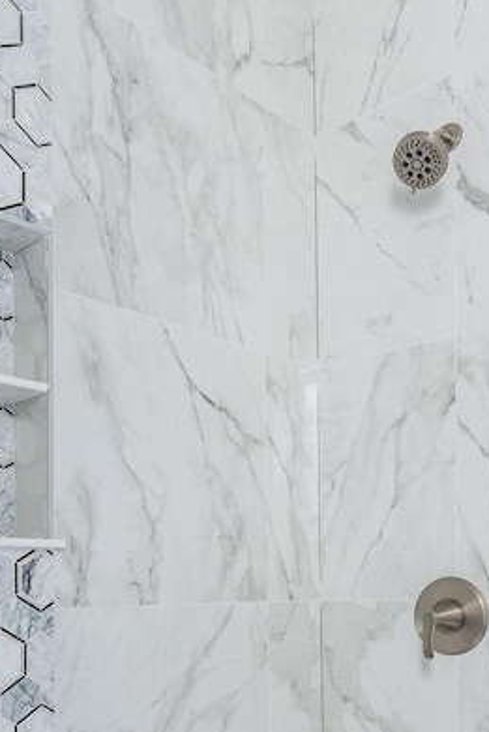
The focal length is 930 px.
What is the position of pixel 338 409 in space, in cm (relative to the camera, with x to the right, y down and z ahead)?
(20, 10, 202)

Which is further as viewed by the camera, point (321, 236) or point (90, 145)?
point (321, 236)

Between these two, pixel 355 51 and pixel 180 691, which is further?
pixel 355 51

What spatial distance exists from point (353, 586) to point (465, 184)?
0.83 metres

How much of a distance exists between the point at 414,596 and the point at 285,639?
0.93 ft

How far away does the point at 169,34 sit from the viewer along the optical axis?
1881 millimetres

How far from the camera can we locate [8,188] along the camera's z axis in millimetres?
1512

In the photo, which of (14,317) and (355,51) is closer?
(14,317)

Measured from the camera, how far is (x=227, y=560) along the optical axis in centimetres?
177

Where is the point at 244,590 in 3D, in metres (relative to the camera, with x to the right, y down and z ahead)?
(0.00, 0.45, 1.79)

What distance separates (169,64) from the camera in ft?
6.12

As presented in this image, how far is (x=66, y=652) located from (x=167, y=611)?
243 mm

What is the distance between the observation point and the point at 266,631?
1826 mm

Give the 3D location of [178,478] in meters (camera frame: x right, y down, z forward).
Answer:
(-0.12, 0.21, 1.70)

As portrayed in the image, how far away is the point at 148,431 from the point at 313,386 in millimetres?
526

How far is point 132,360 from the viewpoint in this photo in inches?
64.9

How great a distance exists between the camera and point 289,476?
77.6 inches

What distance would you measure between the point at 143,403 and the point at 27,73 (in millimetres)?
548

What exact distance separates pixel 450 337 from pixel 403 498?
0.33 meters

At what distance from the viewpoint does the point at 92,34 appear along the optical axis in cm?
172

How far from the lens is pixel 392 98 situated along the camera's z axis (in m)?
2.09
